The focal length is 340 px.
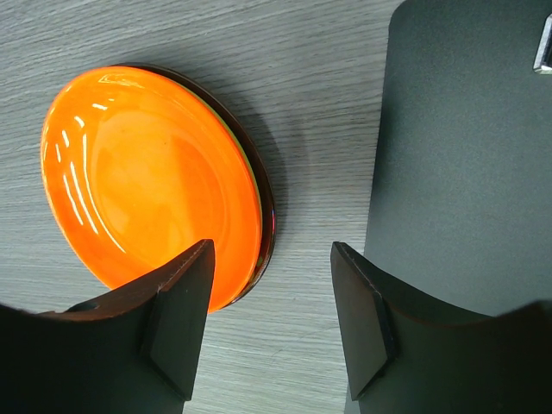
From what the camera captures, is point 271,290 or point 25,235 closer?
point 271,290

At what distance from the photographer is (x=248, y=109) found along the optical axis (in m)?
0.184

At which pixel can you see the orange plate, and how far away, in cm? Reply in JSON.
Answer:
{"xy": [147, 181], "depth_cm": 20.8}

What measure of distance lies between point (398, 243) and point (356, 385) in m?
0.100

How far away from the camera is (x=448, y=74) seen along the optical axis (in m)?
0.149

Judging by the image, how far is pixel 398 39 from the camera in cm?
15.1

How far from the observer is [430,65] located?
0.492 ft

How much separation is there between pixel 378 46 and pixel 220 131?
0.271ft

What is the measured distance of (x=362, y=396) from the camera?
0.093 metres

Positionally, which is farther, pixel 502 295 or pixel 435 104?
pixel 502 295

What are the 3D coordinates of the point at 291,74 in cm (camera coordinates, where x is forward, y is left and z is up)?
(17.1, -0.7, 6.7)

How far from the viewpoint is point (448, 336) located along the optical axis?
0.153 feet

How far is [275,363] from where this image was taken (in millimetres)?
247

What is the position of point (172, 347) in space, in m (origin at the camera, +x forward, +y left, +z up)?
(0.092, 0.029, -0.038)

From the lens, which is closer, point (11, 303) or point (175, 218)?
point (175, 218)

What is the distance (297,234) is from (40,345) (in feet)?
0.534

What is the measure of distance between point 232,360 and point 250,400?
0.041 metres

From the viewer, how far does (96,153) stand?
20.6cm
